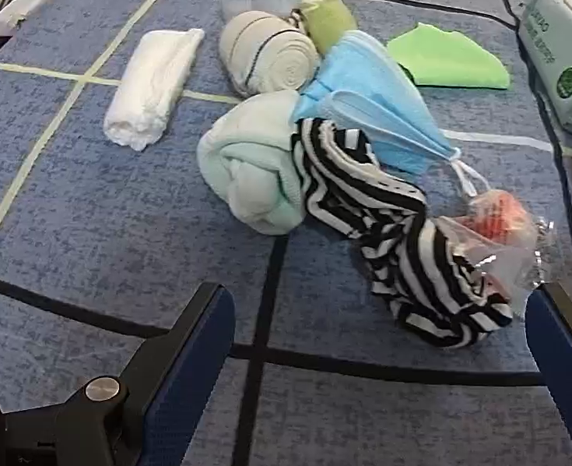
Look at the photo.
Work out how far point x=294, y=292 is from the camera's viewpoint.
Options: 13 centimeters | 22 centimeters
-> 22 centimeters
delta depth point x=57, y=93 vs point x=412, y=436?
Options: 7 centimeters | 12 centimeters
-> 12 centimeters
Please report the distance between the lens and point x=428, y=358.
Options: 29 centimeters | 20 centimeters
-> 20 centimeters
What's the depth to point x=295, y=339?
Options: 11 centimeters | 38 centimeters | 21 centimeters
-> 21 centimeters
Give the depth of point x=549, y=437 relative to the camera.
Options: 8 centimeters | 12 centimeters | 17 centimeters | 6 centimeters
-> 17 centimeters
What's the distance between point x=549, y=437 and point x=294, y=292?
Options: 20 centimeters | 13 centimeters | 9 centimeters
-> 13 centimeters
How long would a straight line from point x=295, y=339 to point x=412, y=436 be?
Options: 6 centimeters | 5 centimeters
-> 6 centimeters
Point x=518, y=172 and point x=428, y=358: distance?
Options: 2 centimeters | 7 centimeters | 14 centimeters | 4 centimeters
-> 14 centimeters
